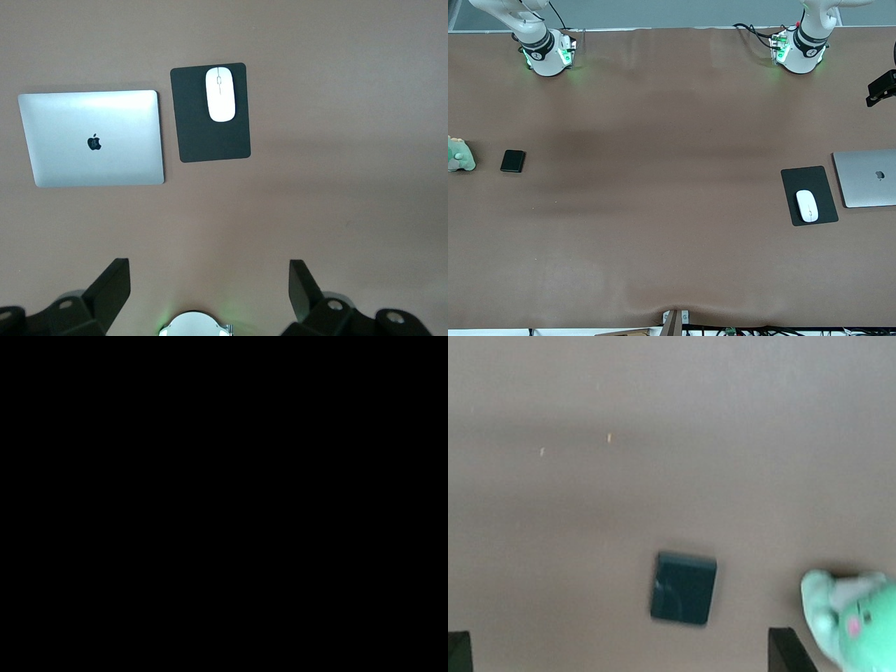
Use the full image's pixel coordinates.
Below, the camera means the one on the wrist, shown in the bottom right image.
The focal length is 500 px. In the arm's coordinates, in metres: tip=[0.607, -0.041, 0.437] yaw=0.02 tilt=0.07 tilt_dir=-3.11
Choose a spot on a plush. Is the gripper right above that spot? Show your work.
Plush: at (880, 644)
Spot straight below the gripper: (668, 462)
Error right in the picture ≈ 0.194 m
Error up in the picture ≈ -0.144 m
Picture right, in the arm's axes = (cos(yaw), sin(yaw)) = (cos(0.02), sin(0.02)) = (1.000, 0.020)
Picture up, in the arm's axes = (-sin(yaw), cos(yaw)) = (-0.020, 1.000)
Move = error right × picture right + error up × picture up = 0.194 × (1.000, 0.020) + (-0.144) × (-0.020, 1.000) = (0.197, -0.140) m
New position = tip + move = (0.607, -0.041) + (0.197, -0.140) = (0.804, -0.181) m
Distance to move = √(0.197² + (-0.140)²) = 0.242 m
Lined up (within 0.02 m)? 0.242 ≥ 0.02, so no
